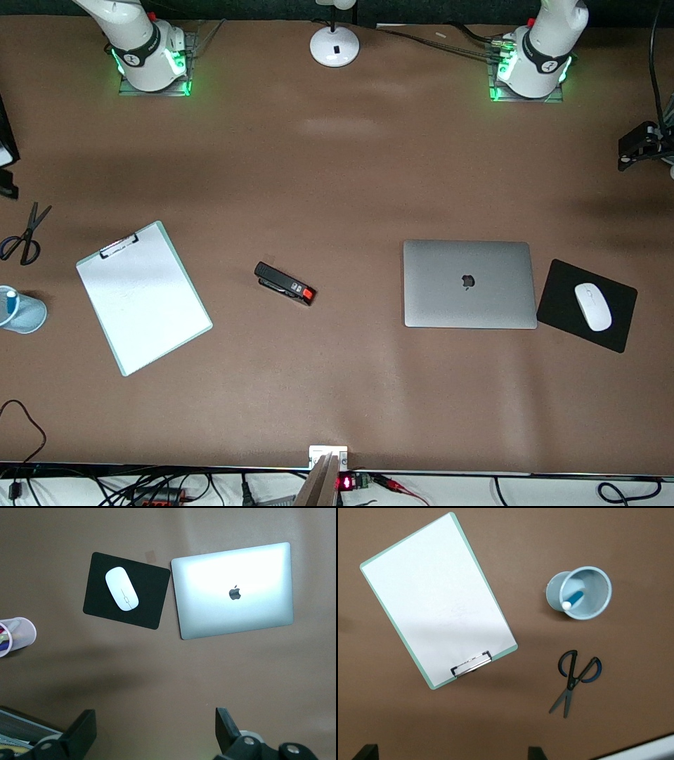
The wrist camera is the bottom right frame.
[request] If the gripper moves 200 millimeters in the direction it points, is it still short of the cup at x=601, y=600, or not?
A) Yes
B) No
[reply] A
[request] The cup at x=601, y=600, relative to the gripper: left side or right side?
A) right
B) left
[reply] A
